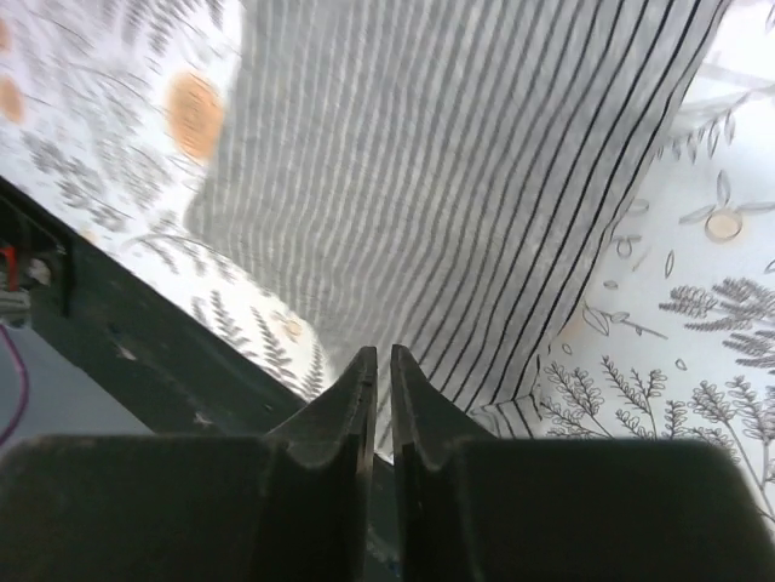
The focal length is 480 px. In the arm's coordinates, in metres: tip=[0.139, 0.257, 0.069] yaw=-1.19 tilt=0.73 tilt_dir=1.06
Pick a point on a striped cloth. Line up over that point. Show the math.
Striped cloth: at (426, 170)
Spot straight below the gripper: (455, 303)
Offset right in the image ≈ -0.013 m
Offset up in the image ≈ 0.053 m
Image right, in the arm's axes = (cos(yaw), sin(yaw)) = (cos(-1.19), sin(-1.19)) = (0.372, -0.928)
Image up, in the arm's axes = (-sin(yaw), cos(yaw)) = (0.928, 0.372)
Move = offset right × image right + offset up × image up = -0.013 × (0.372, -0.928) + 0.053 × (0.928, 0.372) = (0.044, 0.032) m
Goal = tip + move = (0.139, 0.257) + (0.044, 0.032) = (0.183, 0.289) m
Length of the move = √(0.044² + 0.032²) = 0.054 m
Lined up already (within 0.02 m)? 0.054 ≥ 0.02, so no
